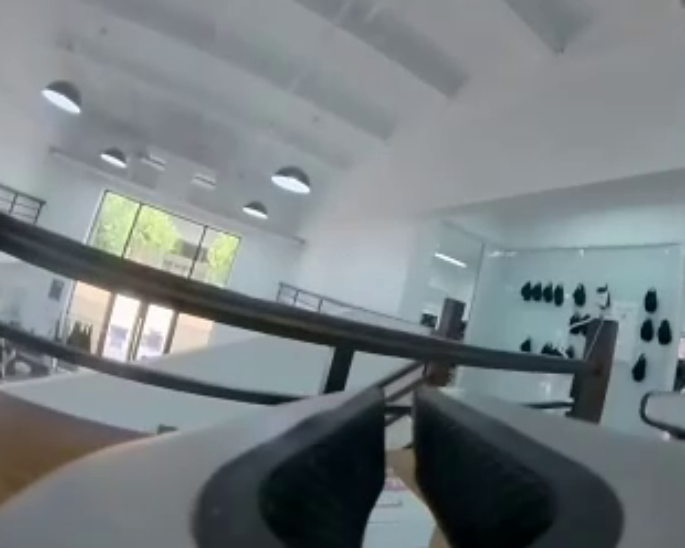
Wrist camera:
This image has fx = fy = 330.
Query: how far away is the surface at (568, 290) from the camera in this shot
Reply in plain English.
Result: Somewhere near 3.60 m.
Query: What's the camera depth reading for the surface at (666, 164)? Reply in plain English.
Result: Roughly 1.31 m.
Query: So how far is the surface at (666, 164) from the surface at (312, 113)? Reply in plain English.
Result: Just about 4.38 m.
